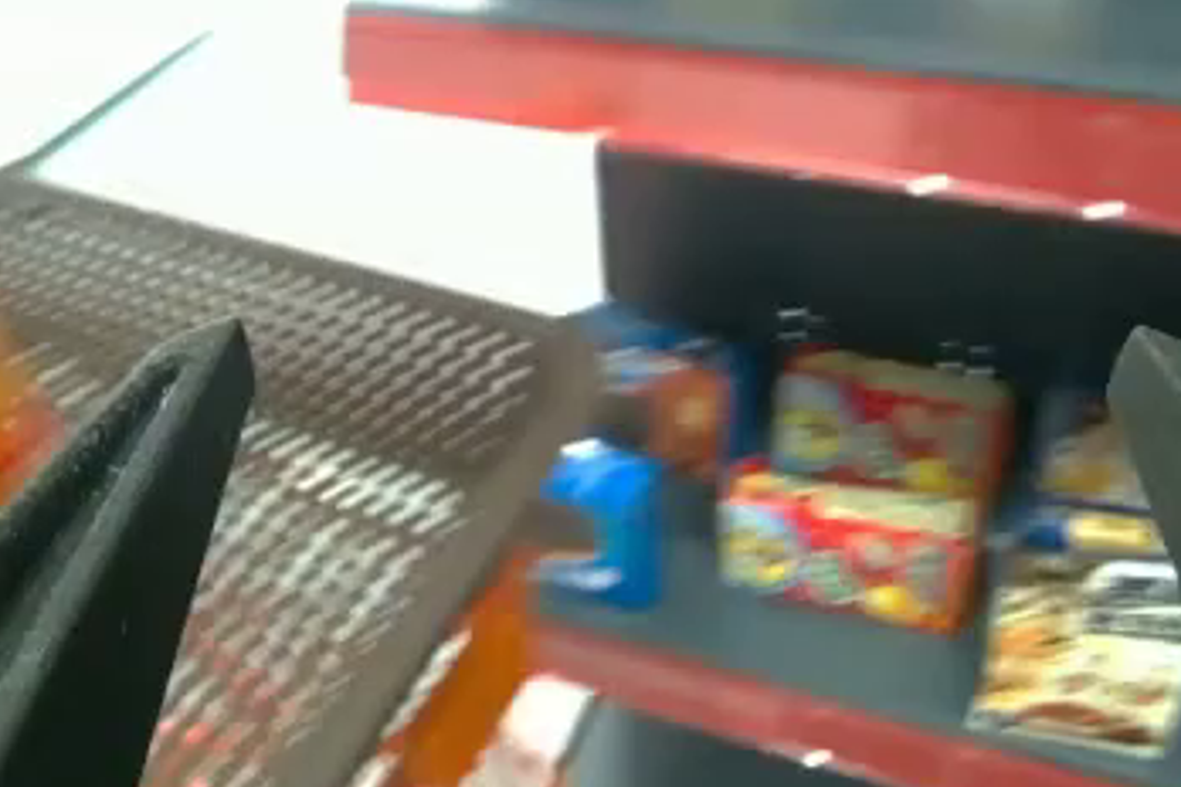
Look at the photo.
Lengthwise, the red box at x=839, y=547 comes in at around 0.154m.
